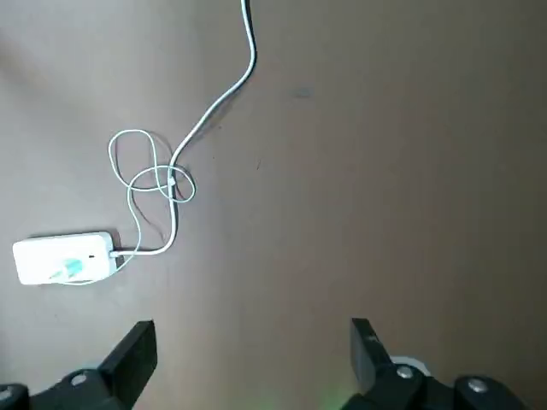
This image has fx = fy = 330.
I'd like to know the distance between the spot at pixel (493, 210) and the teal charger seen at (73, 268). -> approx. 812 mm
Is it more than 1000 mm from the camera to the white power strip seen at (42, 259)? Write 1 for yes and 0 for no. -> 0
How far away does the teal charger seen at (73, 268) sit from the point where this was shot? -> approx. 632 mm
How far is the spot at pixel (8, 299) from me, looking through this camera? -> approx. 675 mm
i need the depth for the spot at pixel (264, 105) -> approx. 605 mm
From this vantage point, how far off is the spot at pixel (493, 210)? -> approx. 625 mm
